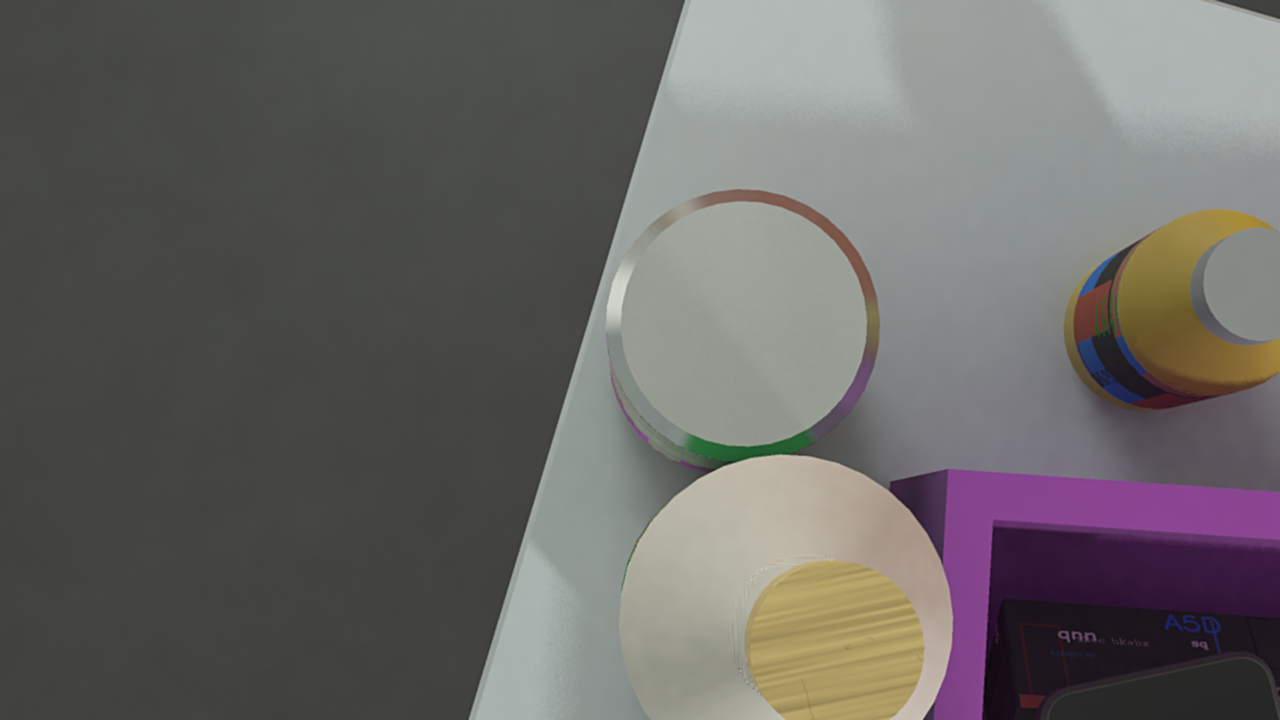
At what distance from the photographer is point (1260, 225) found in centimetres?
57.2

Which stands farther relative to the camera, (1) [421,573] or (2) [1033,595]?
(1) [421,573]

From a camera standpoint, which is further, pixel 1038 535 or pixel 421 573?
pixel 421 573

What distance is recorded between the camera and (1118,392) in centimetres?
63.3

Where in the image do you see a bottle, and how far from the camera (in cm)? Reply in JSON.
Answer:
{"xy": [778, 620], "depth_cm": 35.2}

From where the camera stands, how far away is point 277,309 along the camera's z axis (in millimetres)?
1287

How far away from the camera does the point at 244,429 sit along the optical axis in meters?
1.28

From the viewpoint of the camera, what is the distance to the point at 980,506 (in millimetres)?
535

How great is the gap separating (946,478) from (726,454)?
5.8cm

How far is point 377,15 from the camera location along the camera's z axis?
1.30 meters

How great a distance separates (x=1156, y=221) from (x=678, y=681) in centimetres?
29.5

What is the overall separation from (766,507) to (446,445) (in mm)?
851

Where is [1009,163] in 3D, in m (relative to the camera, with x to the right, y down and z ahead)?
(0.120, -0.064, 0.665)

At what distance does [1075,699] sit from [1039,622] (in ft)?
0.15

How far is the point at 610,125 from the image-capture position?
1298mm

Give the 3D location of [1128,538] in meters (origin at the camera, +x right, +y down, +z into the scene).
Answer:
(0.155, 0.057, 0.651)

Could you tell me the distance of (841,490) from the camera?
0.46m

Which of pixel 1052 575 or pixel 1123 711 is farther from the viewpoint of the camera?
pixel 1052 575
